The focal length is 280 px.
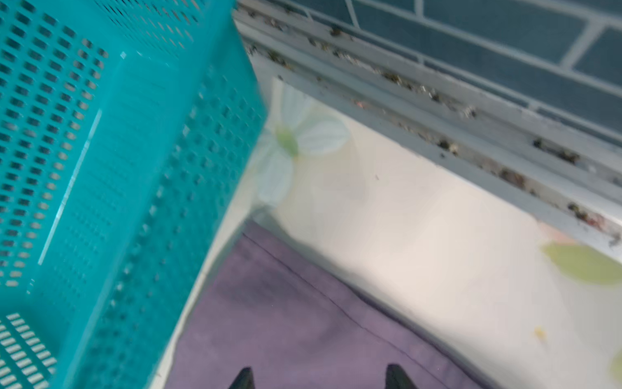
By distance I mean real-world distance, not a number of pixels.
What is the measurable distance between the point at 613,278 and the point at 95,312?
0.863 feet

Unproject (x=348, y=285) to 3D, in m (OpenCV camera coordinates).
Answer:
(0.027, 0.061, 0.191)

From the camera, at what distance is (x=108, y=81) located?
0.298 m

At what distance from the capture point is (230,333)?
21.4 cm

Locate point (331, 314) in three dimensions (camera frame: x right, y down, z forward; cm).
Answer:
(1.5, 8.1, 19.0)

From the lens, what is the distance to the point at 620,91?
0.503ft

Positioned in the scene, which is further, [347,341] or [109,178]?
[109,178]

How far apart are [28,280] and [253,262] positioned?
271 millimetres

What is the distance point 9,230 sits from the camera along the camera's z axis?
0.914ft

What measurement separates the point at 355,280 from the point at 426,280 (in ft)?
0.152

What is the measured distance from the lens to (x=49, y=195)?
294 mm

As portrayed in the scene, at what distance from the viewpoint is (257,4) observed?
1.057 feet

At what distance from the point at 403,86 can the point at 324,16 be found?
0.332ft

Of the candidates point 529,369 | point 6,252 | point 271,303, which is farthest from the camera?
point 6,252

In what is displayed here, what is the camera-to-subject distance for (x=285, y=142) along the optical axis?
229 millimetres

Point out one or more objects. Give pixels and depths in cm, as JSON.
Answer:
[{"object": "trousers", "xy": [322, 338], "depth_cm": 18.9}, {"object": "teal perforated basket", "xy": [86, 177], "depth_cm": 30.1}]

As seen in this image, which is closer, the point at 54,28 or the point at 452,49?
the point at 452,49

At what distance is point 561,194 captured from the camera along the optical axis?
0.580 feet
